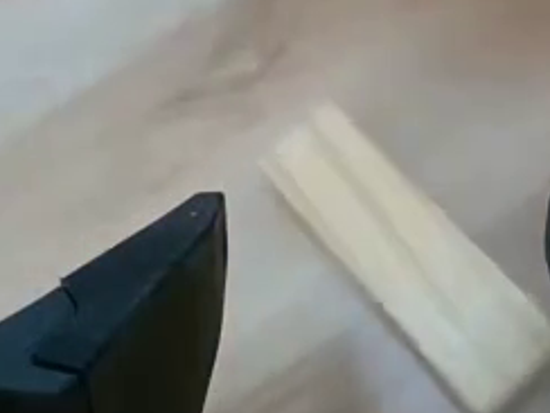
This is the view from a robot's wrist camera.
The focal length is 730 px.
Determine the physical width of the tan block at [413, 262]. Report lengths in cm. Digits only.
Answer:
2.5
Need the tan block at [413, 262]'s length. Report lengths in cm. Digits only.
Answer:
8.0
